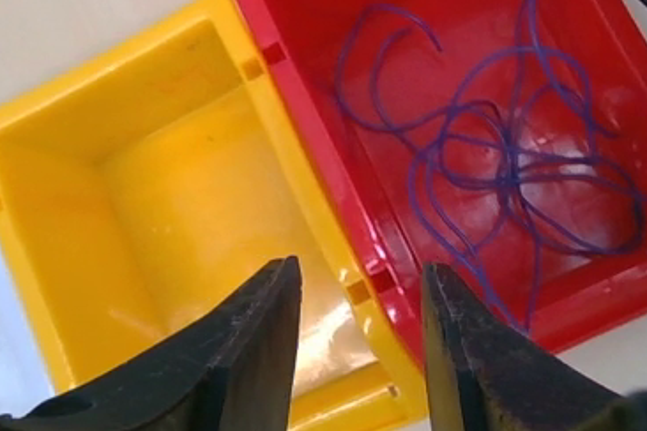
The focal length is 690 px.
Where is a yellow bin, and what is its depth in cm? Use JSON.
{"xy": [145, 179], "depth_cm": 33.0}
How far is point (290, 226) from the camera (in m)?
0.320
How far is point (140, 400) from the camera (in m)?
0.075
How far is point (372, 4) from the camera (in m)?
0.299
